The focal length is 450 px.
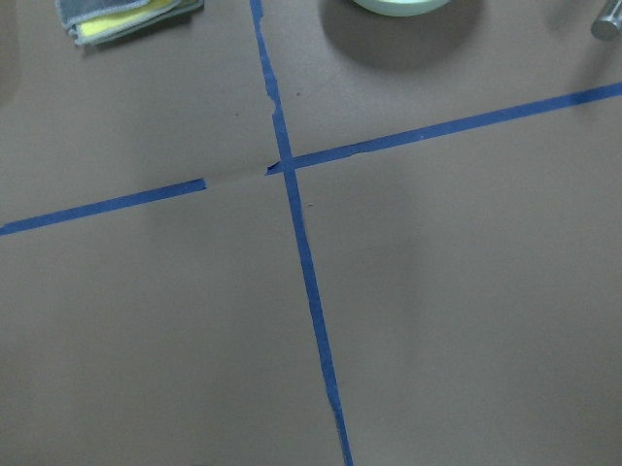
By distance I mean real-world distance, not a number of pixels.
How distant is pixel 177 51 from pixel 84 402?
30.9cm

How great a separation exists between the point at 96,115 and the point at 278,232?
19.2 cm

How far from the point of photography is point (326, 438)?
35.6 centimetres

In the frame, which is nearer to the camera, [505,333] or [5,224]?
[505,333]

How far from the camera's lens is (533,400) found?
1.128ft

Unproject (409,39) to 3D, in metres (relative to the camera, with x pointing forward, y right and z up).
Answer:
(0.372, 0.081, 0.160)

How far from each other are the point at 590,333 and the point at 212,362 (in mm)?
298

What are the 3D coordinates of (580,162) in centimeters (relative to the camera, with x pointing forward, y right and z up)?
(35.3, 21.1, 5.4)

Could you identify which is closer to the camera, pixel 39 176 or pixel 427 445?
pixel 427 445

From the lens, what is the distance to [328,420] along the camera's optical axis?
1.171 feet

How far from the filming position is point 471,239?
0.357m

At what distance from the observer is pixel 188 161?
382 mm

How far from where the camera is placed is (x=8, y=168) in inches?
15.64

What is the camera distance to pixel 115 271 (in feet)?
1.252

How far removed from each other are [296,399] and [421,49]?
11.93 inches

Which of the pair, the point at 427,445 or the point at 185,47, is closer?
the point at 427,445

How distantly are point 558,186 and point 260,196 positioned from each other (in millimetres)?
237

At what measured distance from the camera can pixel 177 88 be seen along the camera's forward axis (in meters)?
0.388

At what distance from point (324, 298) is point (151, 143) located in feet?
0.652

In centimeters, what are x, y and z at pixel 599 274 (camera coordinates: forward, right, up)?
(34.6, 22.1, -3.3)

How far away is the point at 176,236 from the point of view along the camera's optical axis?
1.243 ft
